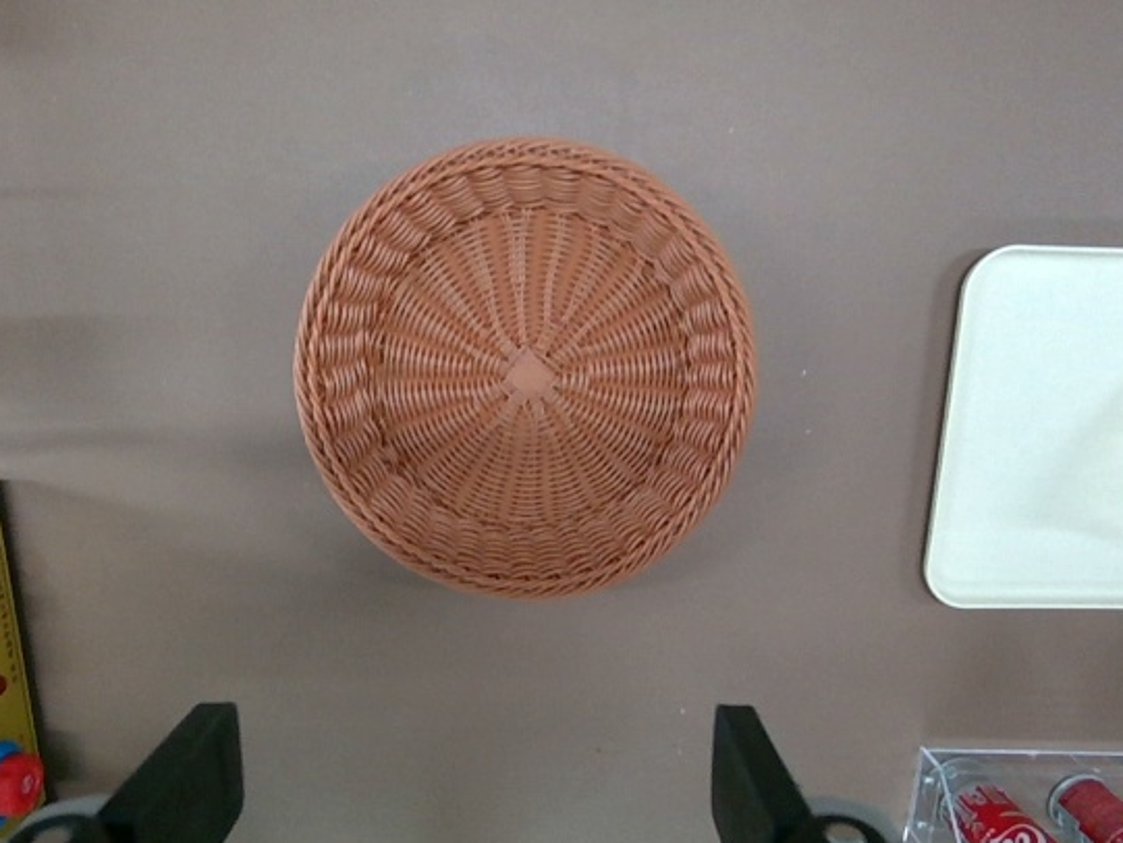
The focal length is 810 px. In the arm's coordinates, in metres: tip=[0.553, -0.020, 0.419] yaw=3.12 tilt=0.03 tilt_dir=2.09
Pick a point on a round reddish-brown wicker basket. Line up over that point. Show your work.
Round reddish-brown wicker basket: pixel (526, 356)
Going straight down, the gripper lands at: (513, 423)
Error right in the picture ≈ 0.010 m
Error up in the picture ≈ 0.046 m
Picture right, in the arm's axes = (cos(yaw), sin(yaw)) = (cos(3.12), sin(3.12)) = (-1.000, 0.022)
Picture up, in the arm's axes = (-sin(yaw), cos(yaw)) = (-0.022, -1.000)
Move = error right * picture right + error up * picture up = 0.010 * (-1.000, 0.022) + 0.046 * (-0.022, -1.000) = (-0.011, -0.046) m
Target = tip + move = (0.553, -0.020) + (-0.011, -0.046) = (0.542, -0.066) m
Length of the move = sqrt((-0.011)^2 + (-0.046)^2) = 0.047 m
Lined up before moving (within 0.02 m)? 0.047 >= 0.02, so no
